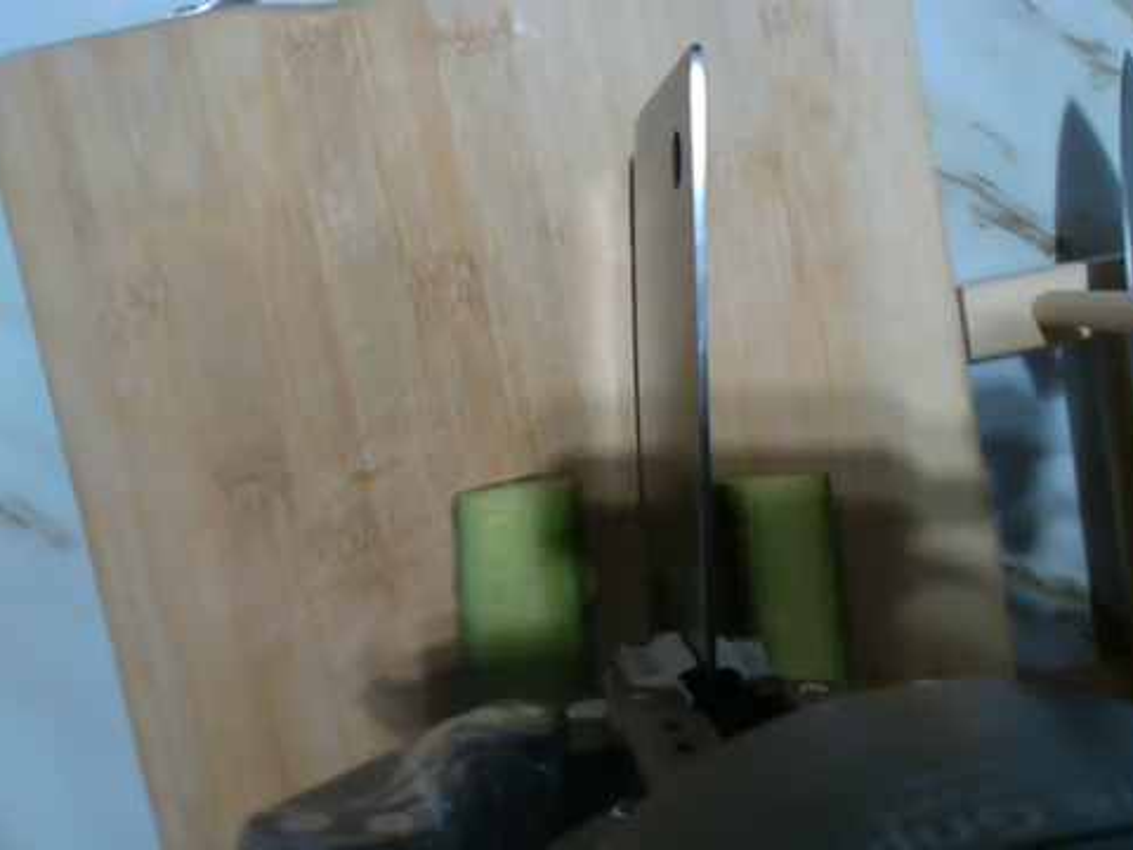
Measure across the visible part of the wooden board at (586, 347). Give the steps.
Physical size ≈ 23.2 cm
Edges: (69, 462), (947, 267)
Apparent size = √((947 − 69)² + (462 − 267)²) = 899 px
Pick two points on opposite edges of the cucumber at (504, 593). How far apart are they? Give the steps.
Physical size ≈ 3.2 cm
Edges: (458, 598), (583, 587)
Apparent size = √((583 − 458)² + (598 − 587)²) = 125 px
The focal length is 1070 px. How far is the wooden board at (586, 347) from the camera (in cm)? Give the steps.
Depth = focal length × physical size / apparent size = 1070 × 23.2 / 899 = 27.6 cm
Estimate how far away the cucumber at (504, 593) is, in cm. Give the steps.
Depth = focal length × physical size / apparent size = 1070 × 3.2 / 125 = 27.4 cm
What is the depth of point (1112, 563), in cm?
29.9
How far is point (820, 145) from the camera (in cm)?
26.9
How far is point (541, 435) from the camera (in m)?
0.280
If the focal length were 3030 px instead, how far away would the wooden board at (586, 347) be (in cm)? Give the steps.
Depth = focal length × physical size / apparent size = 3030 × 23.2 / 899 = 78.2 cm
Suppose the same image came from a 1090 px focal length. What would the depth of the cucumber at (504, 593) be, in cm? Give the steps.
Depth = focal length × physical size / apparent size = 1090 × 3.2 / 125 = 27.9 cm
